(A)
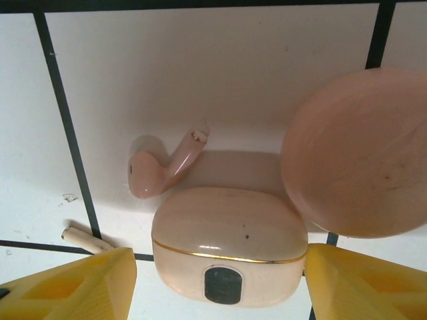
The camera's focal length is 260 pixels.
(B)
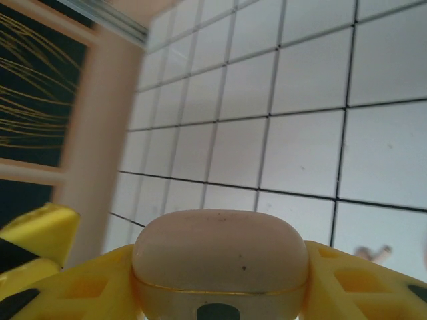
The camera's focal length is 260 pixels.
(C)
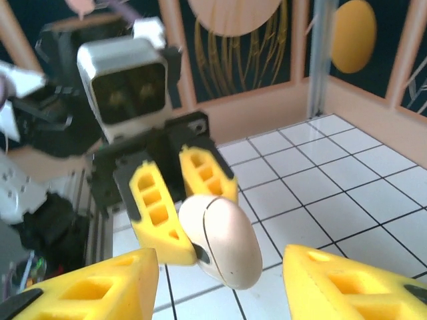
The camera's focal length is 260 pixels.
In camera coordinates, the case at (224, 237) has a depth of twelve centimetres.
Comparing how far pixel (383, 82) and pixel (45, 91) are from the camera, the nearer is pixel (45, 91).
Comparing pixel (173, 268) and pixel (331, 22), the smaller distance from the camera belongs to pixel (173, 268).
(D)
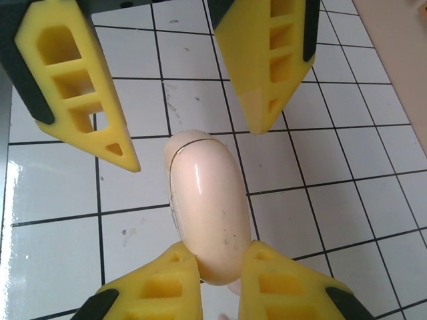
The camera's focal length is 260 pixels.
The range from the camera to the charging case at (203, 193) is eight centimetres.
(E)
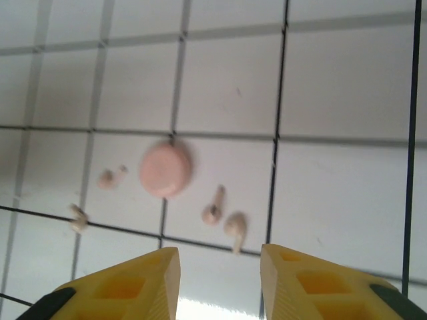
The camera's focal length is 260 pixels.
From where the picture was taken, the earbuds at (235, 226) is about twenty-three centimetres away.
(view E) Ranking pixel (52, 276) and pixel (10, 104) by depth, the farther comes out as pixel (10, 104).
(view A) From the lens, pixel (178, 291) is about nine centimetres away.
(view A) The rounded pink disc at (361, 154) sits seven centimetres from the camera.
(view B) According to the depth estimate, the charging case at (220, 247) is seven centimetres from the camera.
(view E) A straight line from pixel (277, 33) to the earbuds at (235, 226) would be eighteen centimetres long.
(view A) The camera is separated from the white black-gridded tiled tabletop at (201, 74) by eight centimetres.
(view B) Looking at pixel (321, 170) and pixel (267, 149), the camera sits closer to pixel (321, 170).
